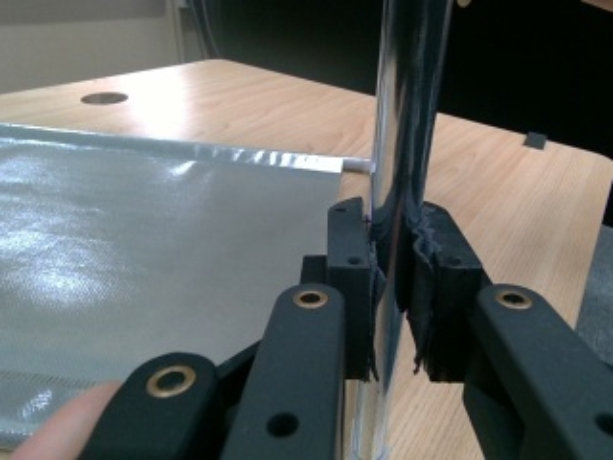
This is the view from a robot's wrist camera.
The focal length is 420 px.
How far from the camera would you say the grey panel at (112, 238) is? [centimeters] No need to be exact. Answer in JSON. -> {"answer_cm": 27}
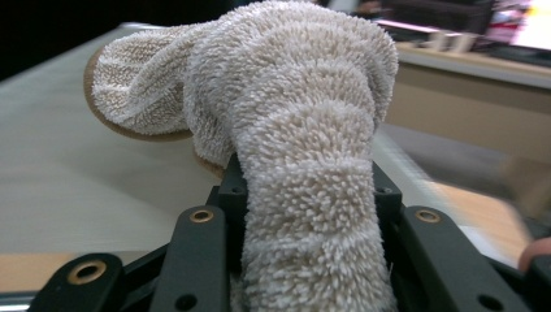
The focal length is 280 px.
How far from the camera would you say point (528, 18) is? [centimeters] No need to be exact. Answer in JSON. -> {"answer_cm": 150}
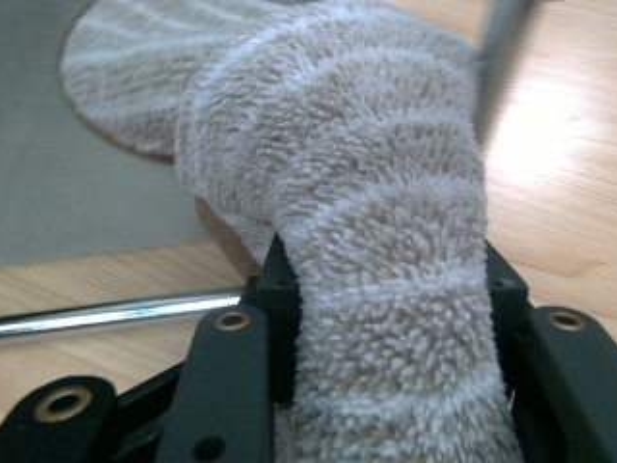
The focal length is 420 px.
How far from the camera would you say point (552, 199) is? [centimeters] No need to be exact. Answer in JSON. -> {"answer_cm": 18}
